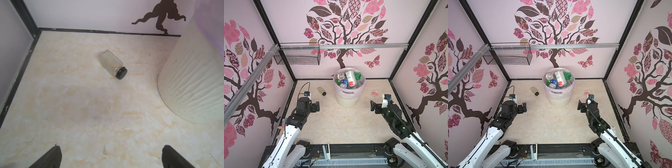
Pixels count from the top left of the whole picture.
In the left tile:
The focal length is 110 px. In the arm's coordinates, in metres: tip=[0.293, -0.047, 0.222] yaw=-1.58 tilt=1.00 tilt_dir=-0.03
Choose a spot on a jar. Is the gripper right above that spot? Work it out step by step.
Jar: at (113, 66)
Spot straight below the gripper: (106, 157)
Error right in the image ≈ 0.018 m
Error up in the image ≈ 0.250 m
Image right, in the arm's axes = (cos(yaw), sin(yaw)) = (cos(-1.58), sin(-1.58)) = (-0.009, -1.000)
Image up, in the arm's axes = (-sin(yaw), cos(yaw)) = (1.000, -0.009)
Move = error right × image right + error up × image up = 0.018 × (-0.009, -1.000) + 0.250 × (1.000, -0.009) = (0.250, -0.020) m
Target = tip + move = (0.293, -0.047) + (0.250, -0.020) = (0.543, -0.067) m
Length of the move = √(0.250² + (-0.020)²) = 0.251 m
Lined up (within 0.02 m)? 0.251 ≥ 0.02, so no
